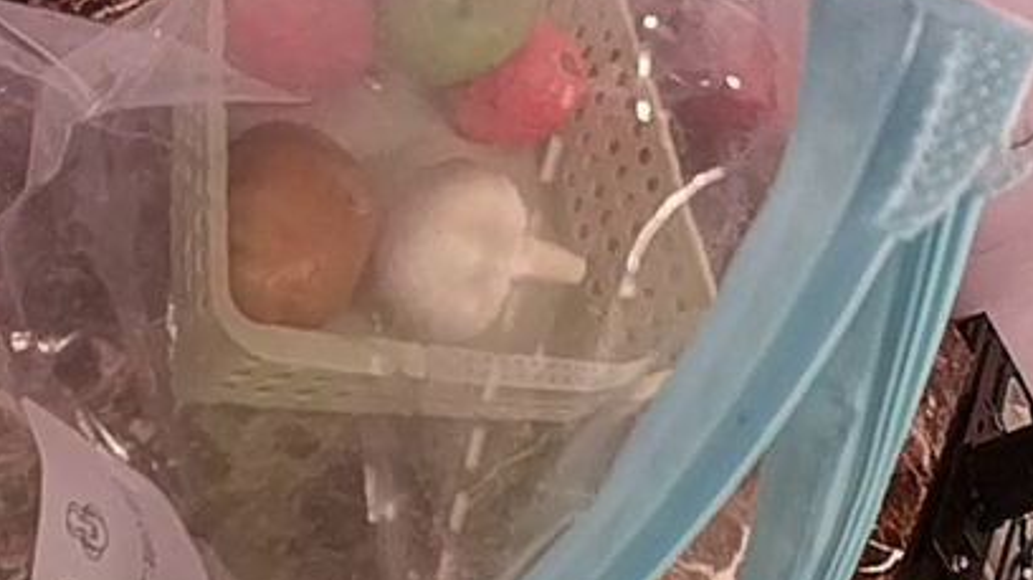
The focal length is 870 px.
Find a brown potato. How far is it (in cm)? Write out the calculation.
Position in the image: (300, 198)
Edge pixels: (229, 225), (375, 225)
Size in pixels = 375 − 229 = 146 px
Physical size ≈ 5.3 cm
Depth = focal length × physical size / size in pixels = 870 × 5.3 / 146 = 31.6 cm
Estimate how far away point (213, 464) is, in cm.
29.0
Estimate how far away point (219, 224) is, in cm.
29.2
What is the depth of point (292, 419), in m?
0.300
